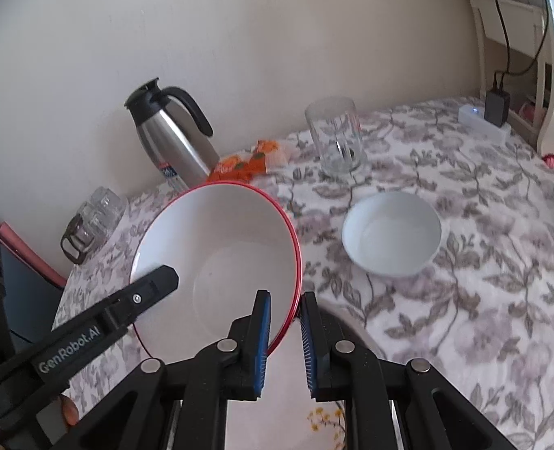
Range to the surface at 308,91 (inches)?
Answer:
Around 19.9 in
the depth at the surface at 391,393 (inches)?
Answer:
Around 2.4 in
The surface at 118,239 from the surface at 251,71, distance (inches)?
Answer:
Around 21.5 in
